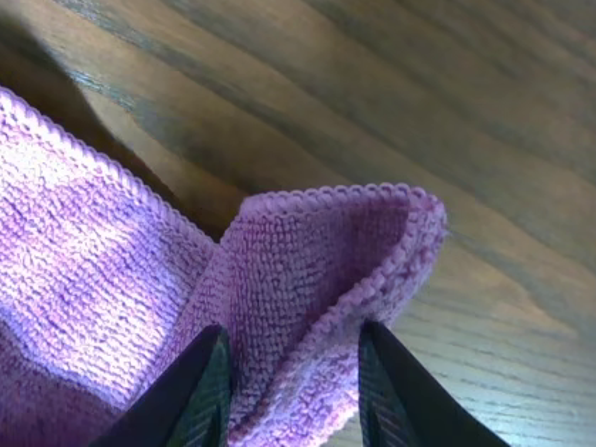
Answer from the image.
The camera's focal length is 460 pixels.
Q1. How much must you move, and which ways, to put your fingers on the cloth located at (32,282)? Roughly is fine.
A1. Left: 2 inches, up: 0 inches and forward: 1 inch.

